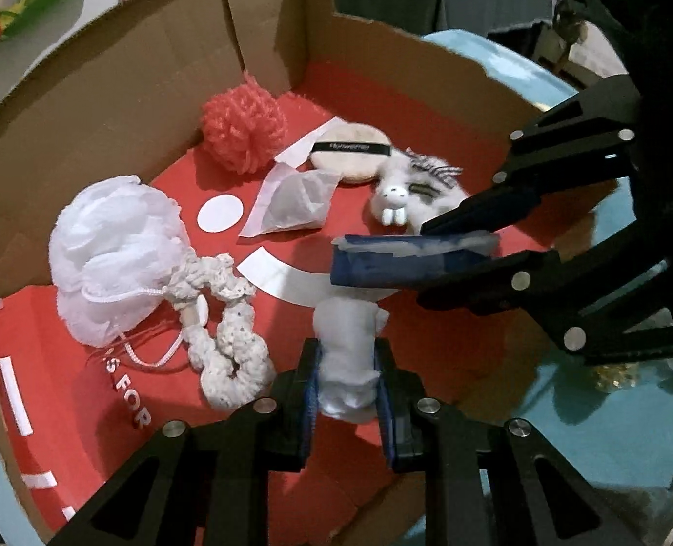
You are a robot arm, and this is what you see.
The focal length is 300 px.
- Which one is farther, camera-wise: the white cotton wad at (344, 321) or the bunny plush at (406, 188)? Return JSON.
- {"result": "bunny plush"}
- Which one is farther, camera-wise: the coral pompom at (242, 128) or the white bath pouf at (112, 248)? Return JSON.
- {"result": "coral pompom"}
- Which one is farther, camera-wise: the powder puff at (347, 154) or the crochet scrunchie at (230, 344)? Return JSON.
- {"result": "powder puff"}
